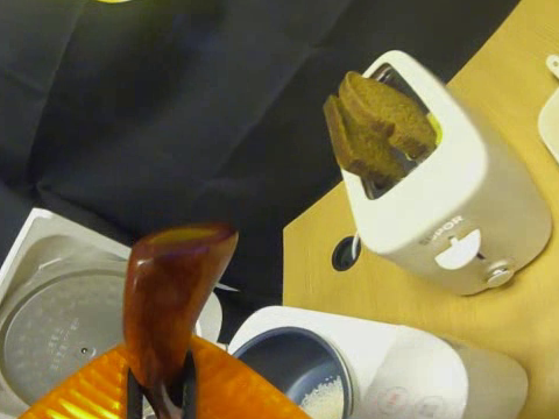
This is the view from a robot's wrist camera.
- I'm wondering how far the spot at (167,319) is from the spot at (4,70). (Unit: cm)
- Approx. 74 centimeters
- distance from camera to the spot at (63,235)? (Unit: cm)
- Approx. 27 centimeters
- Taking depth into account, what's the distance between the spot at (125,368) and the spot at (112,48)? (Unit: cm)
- Approx. 60 centimeters
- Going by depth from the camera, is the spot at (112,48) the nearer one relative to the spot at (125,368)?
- No
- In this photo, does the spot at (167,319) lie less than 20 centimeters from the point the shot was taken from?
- Yes
